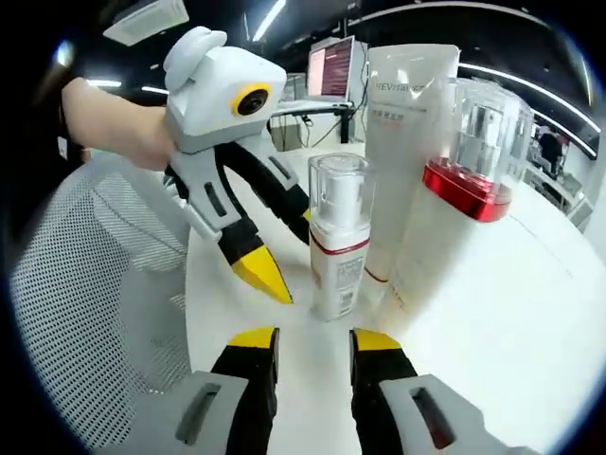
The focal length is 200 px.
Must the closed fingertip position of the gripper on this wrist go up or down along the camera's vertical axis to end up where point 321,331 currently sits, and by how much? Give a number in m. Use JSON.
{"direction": "down", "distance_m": 0.021}

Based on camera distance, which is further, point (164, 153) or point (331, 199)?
point (164, 153)

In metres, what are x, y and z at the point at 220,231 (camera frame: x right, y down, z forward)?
(-0.061, -0.003, 0.116)

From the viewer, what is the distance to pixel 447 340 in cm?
12.7

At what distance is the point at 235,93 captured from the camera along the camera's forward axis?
0.279ft

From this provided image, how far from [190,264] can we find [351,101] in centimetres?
62.7

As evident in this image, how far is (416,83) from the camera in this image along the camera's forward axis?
6.6cm

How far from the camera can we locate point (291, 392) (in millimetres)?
107

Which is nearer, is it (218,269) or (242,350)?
(242,350)

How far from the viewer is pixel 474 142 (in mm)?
50

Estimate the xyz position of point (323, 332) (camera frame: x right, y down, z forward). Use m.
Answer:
(0.006, 0.076, 0.146)

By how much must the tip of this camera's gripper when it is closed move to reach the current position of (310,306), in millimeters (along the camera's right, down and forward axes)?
(-16, 6, 37)

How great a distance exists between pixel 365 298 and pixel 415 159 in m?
0.126

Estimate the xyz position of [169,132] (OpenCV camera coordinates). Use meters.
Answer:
(-0.105, -0.074, 0.099)

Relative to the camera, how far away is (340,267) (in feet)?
0.356

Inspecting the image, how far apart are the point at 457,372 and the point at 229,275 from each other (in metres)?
0.234

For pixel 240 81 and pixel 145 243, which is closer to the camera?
pixel 240 81

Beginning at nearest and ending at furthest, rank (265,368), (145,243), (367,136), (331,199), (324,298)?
(265,368)
(331,199)
(367,136)
(324,298)
(145,243)

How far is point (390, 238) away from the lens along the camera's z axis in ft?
0.387

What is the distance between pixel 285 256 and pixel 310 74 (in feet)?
2.778

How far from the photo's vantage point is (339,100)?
0.534m

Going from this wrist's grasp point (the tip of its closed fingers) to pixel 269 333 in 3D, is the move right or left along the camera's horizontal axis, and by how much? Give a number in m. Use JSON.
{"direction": "left", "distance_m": 0.036}

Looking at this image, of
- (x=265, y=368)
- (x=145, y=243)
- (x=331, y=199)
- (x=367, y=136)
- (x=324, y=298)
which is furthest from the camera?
(x=145, y=243)

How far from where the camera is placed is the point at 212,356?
0.123 meters

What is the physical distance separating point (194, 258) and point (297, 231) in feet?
0.457

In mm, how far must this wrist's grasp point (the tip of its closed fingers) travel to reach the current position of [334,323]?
29

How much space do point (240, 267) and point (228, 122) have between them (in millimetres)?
95
